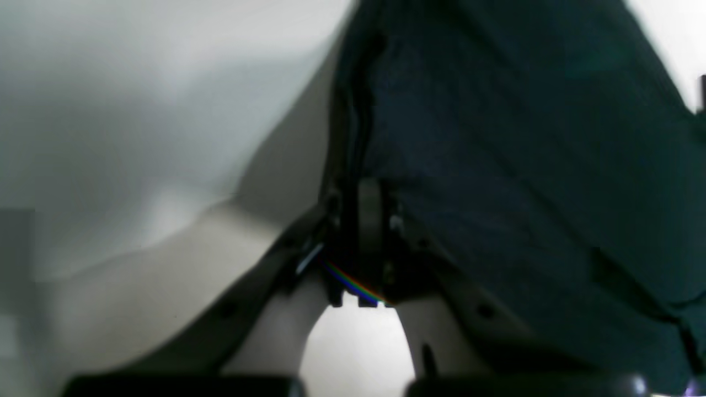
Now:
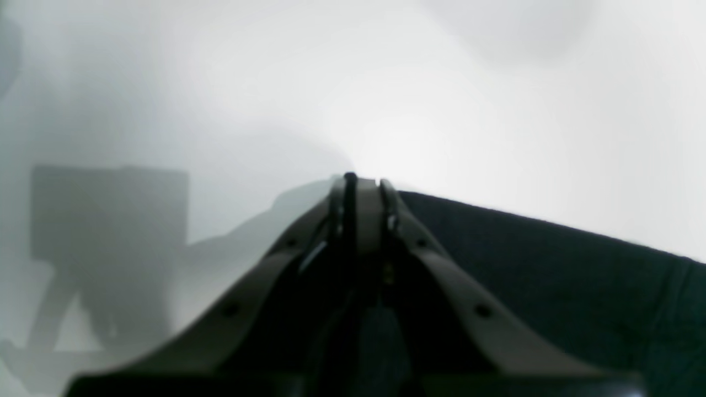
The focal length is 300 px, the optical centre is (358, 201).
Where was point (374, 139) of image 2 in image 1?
out of view
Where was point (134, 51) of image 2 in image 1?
out of view
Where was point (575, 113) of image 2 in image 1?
out of view
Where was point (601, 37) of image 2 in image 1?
out of view
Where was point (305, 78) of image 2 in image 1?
out of view
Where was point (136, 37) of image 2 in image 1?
out of view
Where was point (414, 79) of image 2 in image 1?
out of view
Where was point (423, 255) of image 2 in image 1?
on the gripper
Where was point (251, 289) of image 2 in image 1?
on the gripper
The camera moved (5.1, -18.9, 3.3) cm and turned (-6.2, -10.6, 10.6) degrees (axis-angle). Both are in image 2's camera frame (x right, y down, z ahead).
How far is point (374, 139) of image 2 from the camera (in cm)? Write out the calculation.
Same point in image 1: out of view, so can't triangulate
Depth: about 12.3 cm
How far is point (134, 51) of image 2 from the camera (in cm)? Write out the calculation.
Same point in image 1: out of view, so can't triangulate
Depth: about 10.7 cm
